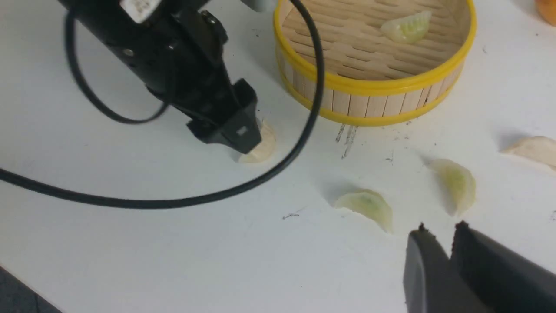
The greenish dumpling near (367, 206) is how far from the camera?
Roughly 375 mm from the viewpoint.
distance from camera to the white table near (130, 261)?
Somewhere near 387 mm.
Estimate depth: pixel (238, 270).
Approximately 374 mm.
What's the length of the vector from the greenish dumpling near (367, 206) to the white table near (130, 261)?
236 mm or so.
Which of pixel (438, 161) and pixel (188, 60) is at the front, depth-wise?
Pixel (188, 60).
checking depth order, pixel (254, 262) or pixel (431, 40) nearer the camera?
The closer one is pixel (254, 262).
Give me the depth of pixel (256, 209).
Estimated at 403 mm.
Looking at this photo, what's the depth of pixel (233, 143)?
337 mm, roughly.
